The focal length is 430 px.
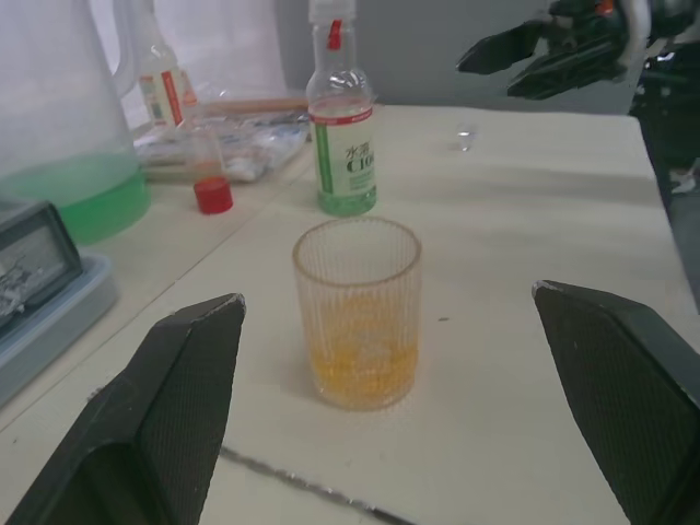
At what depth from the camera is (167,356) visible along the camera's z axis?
0.222 ft

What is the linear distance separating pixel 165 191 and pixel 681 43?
527mm

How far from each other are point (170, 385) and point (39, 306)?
12.10 inches

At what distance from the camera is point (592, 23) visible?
315 mm

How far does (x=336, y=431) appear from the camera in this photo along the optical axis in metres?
0.242

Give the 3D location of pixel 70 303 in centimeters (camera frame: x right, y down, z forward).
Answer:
(-20.1, 2.8, 30.6)

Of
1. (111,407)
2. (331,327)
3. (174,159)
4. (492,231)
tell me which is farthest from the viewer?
(174,159)

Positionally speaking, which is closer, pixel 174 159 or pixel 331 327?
pixel 331 327

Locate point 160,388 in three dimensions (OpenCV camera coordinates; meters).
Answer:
(-0.028, 0.018, 0.062)

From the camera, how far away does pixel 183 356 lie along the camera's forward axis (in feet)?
0.225

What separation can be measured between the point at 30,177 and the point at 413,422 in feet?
1.284

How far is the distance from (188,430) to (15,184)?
0.426m

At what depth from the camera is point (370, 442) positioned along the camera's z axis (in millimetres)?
235

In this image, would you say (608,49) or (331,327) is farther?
(608,49)

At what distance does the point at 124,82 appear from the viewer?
1.478 feet

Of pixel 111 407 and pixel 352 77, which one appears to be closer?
pixel 111 407

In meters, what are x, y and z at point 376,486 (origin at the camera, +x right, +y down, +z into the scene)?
(0.013, 0.111, 0.214)

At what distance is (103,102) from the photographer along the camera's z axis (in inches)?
16.56

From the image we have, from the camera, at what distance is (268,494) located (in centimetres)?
21.5

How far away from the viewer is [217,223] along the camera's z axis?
0.451 metres

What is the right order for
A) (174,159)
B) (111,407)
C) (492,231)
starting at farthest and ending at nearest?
(174,159)
(492,231)
(111,407)

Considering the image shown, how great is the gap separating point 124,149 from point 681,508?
0.515 m

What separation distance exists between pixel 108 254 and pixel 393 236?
313 millimetres
